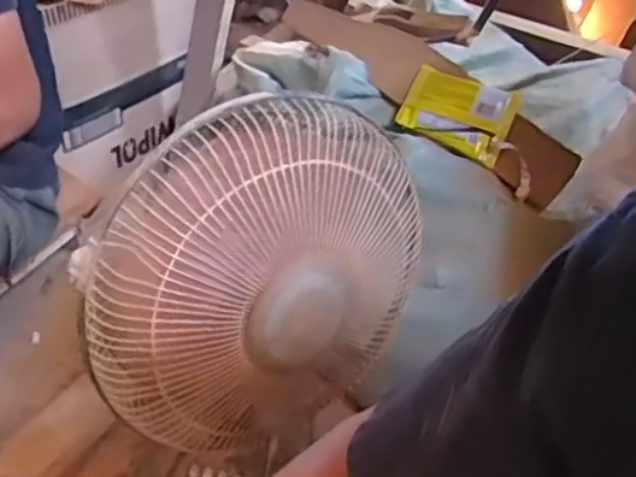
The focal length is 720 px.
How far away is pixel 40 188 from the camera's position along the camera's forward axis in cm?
97.1

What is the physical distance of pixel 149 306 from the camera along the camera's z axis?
0.55 meters

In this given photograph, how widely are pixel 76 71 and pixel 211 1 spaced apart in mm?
288

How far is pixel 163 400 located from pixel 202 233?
0.500 feet

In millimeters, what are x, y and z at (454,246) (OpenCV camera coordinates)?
(168, 10, 884)

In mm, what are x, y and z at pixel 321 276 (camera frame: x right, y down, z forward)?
(3, 32, 611)

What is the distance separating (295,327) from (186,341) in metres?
0.10

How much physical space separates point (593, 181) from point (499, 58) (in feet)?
1.59

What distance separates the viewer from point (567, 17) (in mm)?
1791

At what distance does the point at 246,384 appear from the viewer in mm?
622

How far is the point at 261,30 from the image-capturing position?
76.98 inches

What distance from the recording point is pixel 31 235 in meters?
0.96

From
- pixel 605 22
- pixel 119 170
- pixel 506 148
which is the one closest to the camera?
pixel 506 148

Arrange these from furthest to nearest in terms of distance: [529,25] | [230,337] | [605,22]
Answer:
[605,22] → [529,25] → [230,337]

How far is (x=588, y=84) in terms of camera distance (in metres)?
1.00

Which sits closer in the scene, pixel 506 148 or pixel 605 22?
pixel 506 148

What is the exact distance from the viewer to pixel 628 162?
66.9cm

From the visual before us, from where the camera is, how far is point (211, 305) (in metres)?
0.57

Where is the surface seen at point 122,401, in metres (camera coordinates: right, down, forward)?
(-0.162, 0.135, 0.596)

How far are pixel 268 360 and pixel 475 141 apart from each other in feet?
1.38

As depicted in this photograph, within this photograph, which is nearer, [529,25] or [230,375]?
[230,375]

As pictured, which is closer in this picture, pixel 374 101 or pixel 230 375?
pixel 230 375

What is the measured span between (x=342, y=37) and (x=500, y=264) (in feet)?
1.31
